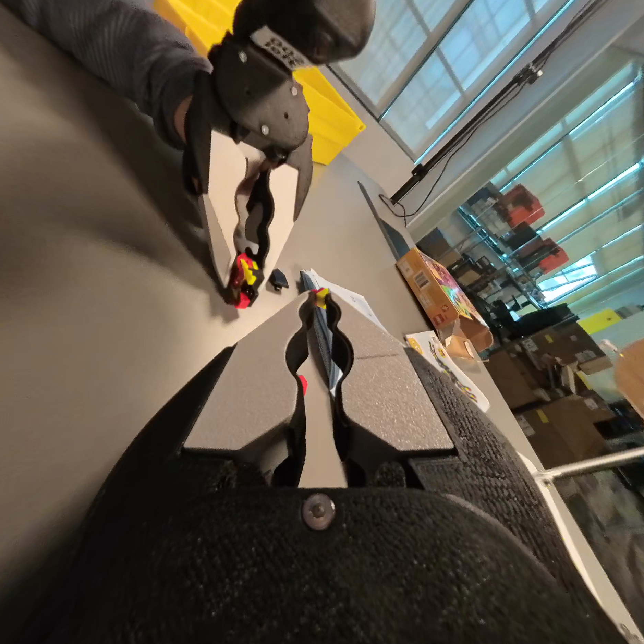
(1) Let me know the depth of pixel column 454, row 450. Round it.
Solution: 6cm
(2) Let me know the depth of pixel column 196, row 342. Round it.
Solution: 17cm
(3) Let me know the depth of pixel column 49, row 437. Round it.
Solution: 11cm
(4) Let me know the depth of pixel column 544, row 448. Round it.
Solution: 215cm
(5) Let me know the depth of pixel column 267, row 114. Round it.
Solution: 19cm
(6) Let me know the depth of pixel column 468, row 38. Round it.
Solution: 242cm
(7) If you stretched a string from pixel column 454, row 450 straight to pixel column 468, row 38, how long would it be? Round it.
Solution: 368cm
